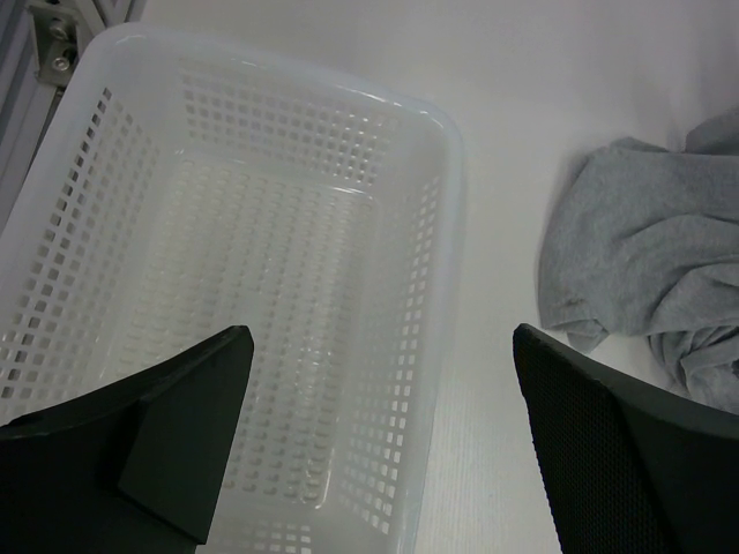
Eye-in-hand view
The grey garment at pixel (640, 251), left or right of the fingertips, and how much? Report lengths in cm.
right: 25.7 cm
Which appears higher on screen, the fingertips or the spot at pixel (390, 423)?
the fingertips
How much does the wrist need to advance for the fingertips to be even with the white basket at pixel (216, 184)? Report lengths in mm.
about 231 mm
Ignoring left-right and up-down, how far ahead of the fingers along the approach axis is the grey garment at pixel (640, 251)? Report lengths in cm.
about 22.5 cm
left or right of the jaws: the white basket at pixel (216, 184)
left
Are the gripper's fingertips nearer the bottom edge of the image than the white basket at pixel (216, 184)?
yes
